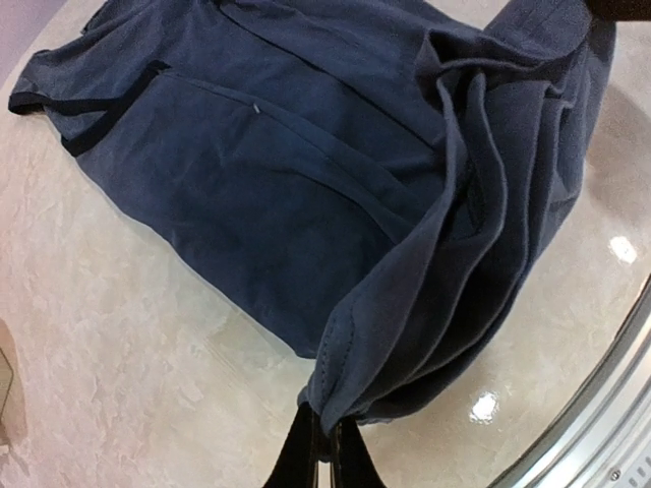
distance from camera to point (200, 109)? about 22.6 centimeters
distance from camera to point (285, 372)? about 21.0 centimeters
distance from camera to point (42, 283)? about 25.2 centimeters
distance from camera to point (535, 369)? about 18.6 centimeters
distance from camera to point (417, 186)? about 20.3 centimeters
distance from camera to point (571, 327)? about 18.6 centimeters
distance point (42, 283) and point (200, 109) about 22.5 centimeters
